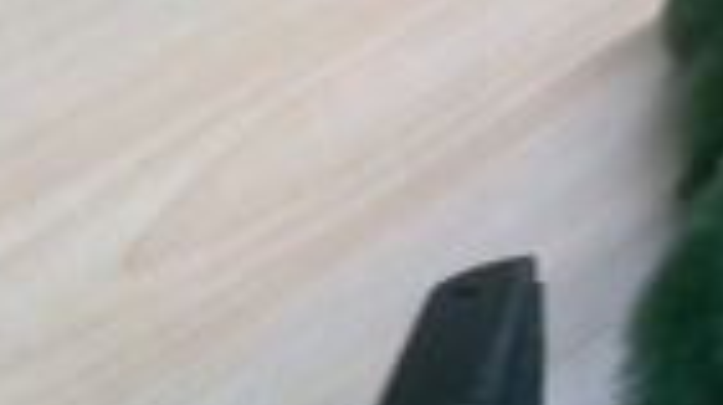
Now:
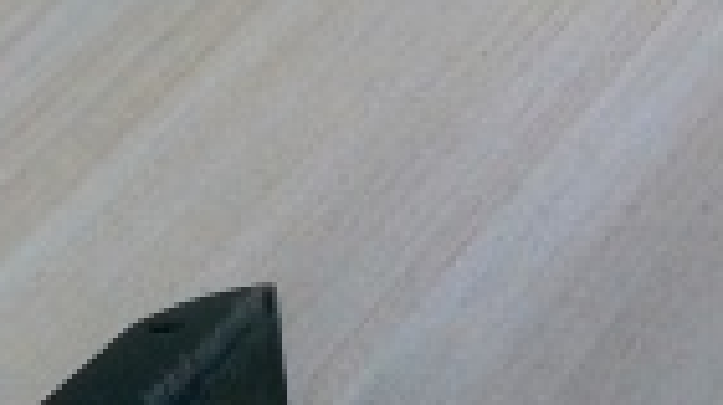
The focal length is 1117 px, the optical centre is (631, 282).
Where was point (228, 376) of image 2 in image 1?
on the gripper
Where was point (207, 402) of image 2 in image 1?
on the gripper
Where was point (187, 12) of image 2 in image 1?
out of view
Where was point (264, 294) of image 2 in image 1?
on the gripper
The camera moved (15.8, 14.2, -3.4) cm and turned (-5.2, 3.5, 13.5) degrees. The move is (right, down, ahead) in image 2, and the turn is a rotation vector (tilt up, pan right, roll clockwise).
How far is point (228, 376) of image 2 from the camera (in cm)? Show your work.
Same point in image 1: it moves with the camera, so can't triangulate
Estimated depth ≈ 7.8 cm
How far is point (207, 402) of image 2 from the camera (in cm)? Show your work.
Same point in image 1: it moves with the camera, so can't triangulate
Estimated depth ≈ 7.5 cm
